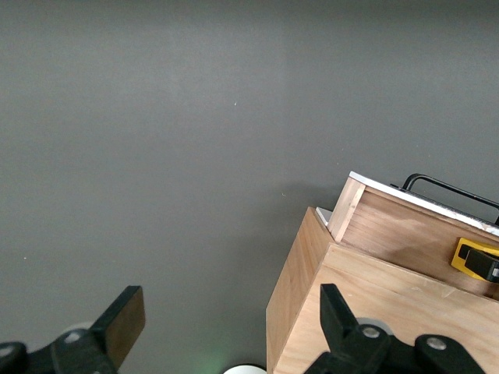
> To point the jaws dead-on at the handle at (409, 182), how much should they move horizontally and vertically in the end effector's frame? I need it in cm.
right by 24.7 cm, up by 4.8 cm
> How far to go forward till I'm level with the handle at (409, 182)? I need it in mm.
294 mm
